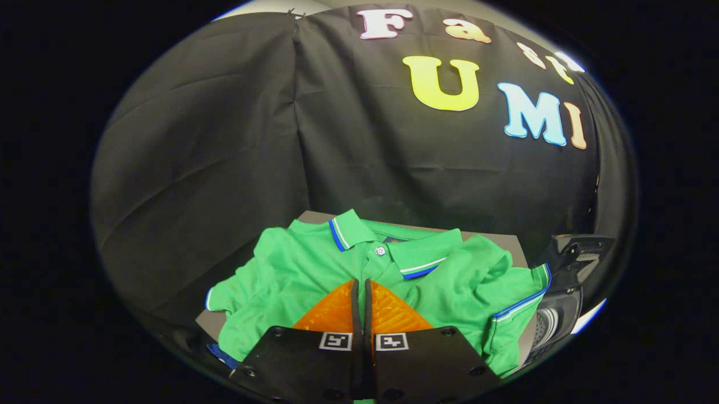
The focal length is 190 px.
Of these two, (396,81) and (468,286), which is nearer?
(468,286)

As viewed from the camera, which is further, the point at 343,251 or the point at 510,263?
the point at 343,251

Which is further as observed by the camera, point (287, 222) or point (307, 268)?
point (287, 222)

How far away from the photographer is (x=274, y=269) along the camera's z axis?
7.39 inches

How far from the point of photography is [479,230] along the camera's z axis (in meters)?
0.768

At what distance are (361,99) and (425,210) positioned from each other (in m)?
0.611

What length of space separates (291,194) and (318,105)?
42.6 centimetres

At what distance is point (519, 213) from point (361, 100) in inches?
36.34

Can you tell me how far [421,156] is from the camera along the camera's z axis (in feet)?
2.336

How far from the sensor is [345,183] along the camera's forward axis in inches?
32.09

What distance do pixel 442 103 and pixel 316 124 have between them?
1.674ft

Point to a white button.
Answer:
(381, 251)

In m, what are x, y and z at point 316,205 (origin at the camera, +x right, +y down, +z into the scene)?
(-0.198, 0.019, 0.859)

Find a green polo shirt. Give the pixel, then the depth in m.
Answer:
(298, 270), 0.191 m

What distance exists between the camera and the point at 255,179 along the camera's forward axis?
59.3 cm

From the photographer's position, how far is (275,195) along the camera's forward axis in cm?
67.4

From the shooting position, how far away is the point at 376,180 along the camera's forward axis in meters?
0.805

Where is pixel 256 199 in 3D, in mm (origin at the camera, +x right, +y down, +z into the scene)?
(-375, -12, 614)

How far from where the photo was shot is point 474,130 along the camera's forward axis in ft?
1.980

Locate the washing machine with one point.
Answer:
(562, 292)
